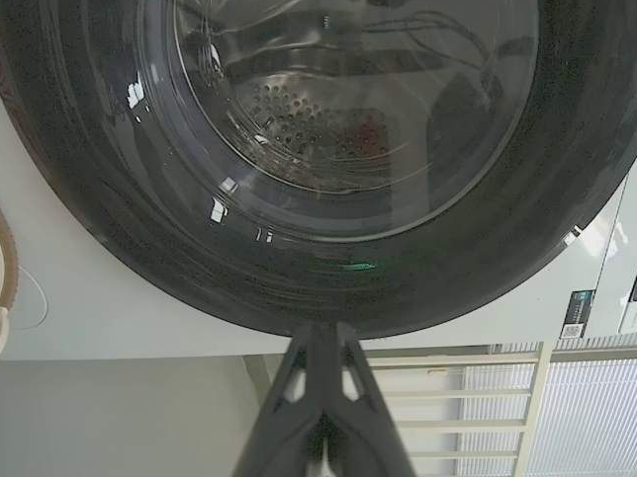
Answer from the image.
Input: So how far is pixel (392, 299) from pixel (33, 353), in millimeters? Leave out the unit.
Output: 435
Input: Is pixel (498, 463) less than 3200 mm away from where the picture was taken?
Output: yes
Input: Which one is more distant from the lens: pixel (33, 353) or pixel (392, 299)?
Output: pixel (33, 353)
